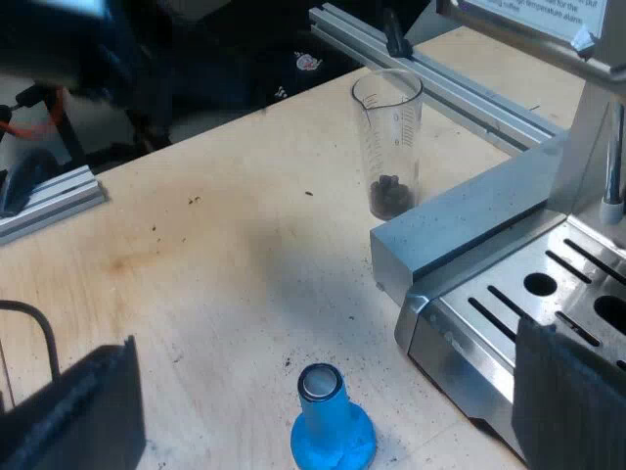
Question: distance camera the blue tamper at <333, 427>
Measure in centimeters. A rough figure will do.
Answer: About 32 centimeters from the camera.

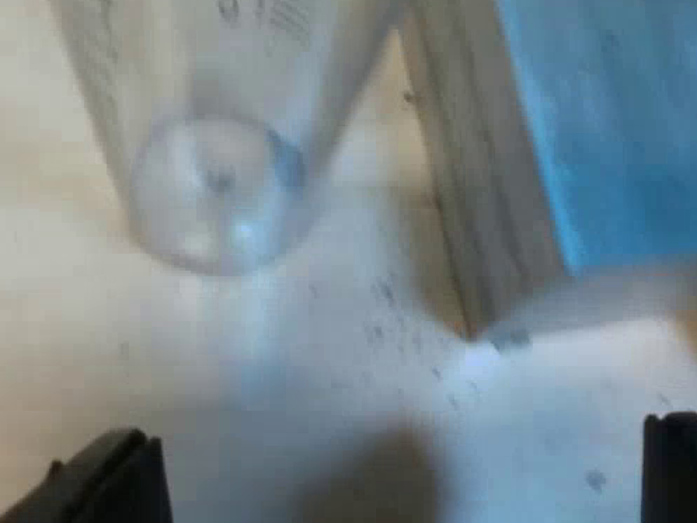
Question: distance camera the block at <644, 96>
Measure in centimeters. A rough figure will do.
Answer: About 15 centimeters from the camera.

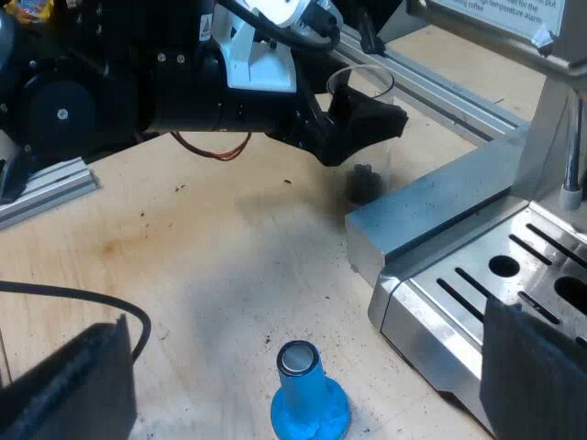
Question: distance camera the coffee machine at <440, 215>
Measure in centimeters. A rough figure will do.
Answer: About 40 centimeters from the camera.

